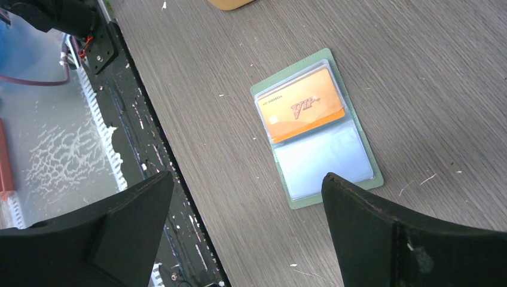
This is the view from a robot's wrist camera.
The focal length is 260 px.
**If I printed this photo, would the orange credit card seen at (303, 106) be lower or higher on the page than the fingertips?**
In the photo, the orange credit card seen at (303, 106) appears higher than the fingertips.

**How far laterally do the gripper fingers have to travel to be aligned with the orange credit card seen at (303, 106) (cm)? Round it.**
Estimate: 6 centimeters right.

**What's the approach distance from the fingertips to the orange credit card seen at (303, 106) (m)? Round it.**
0.13 meters.

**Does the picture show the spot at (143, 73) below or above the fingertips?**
In the picture, the spot at (143, 73) is above the fingertips.

